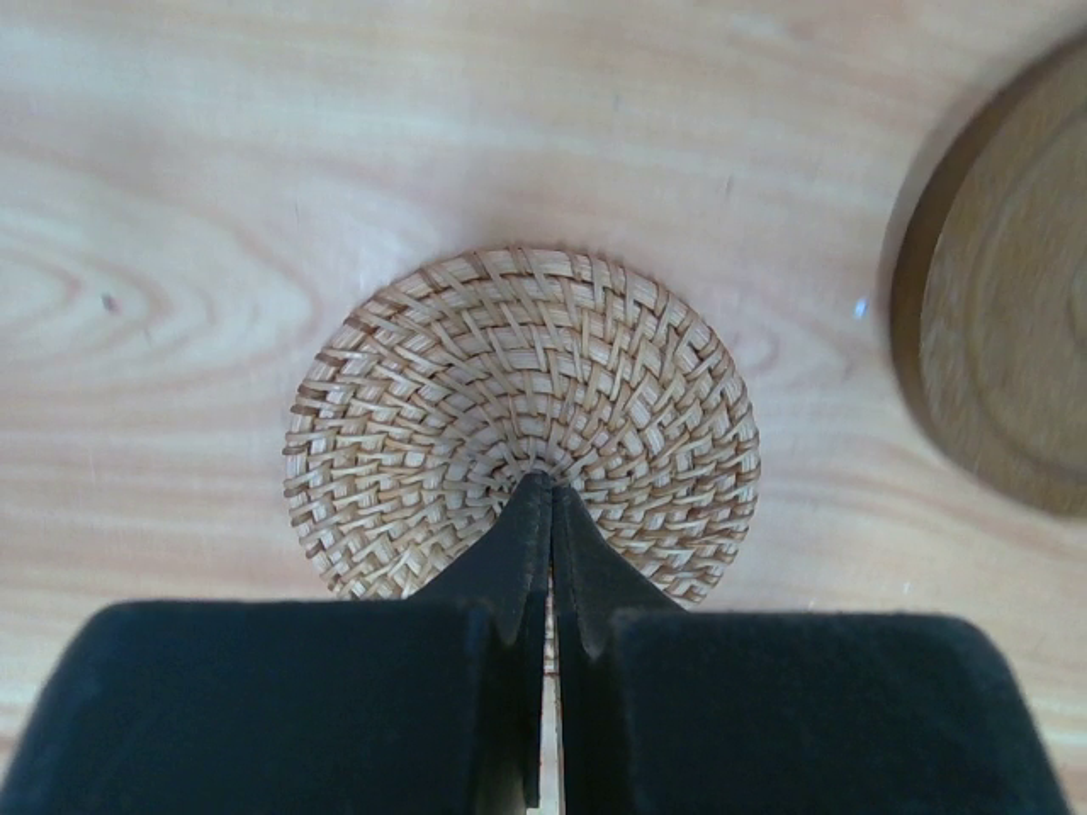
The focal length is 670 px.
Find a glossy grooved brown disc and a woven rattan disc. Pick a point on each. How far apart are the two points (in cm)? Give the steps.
Glossy grooved brown disc: at (991, 275), depth ≈ 13.6 cm
Woven rattan disc: at (503, 364), depth ≈ 14.2 cm
Offset in the image plane ≈ 10.3 cm
Depth offset = 14.2 - 13.6 = 0.6 cm
Total distance = sqrt(offset in the image plane^2 + depth offset^2) = sqrt(10.3^2 + 0.6^2) = 10.3 cm
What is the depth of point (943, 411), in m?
0.14
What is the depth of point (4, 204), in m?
0.13
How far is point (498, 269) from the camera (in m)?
0.14
